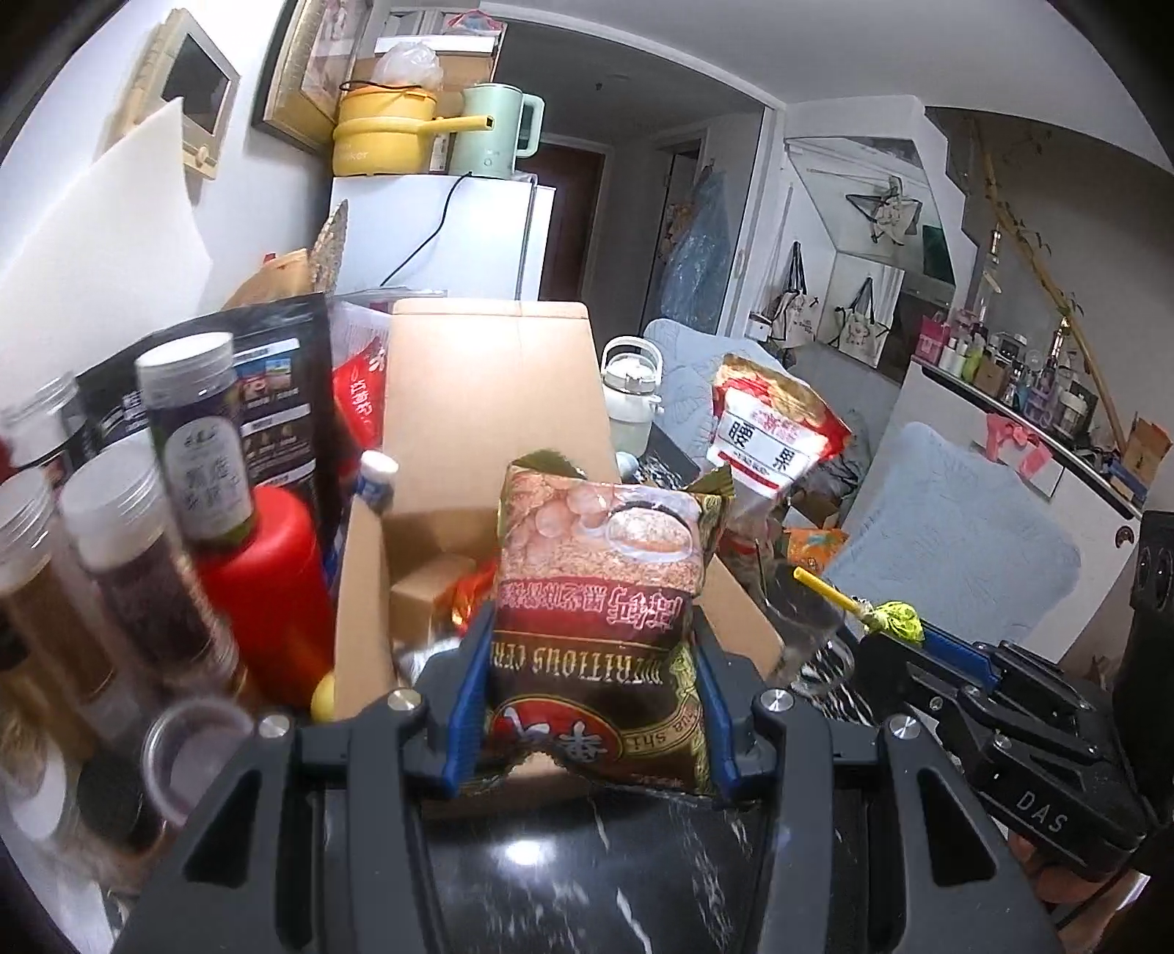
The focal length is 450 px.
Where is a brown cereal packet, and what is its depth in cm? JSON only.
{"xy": [599, 588], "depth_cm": 8.8}
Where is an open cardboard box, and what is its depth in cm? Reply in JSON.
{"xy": [367, 558], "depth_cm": 30.2}
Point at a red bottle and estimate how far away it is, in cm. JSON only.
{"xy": [272, 588], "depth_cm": 22.0}
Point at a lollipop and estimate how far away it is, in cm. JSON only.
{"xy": [892, 621], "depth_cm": 13.6}
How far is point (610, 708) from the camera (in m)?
0.084
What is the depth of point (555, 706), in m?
0.086
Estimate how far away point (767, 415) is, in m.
0.460
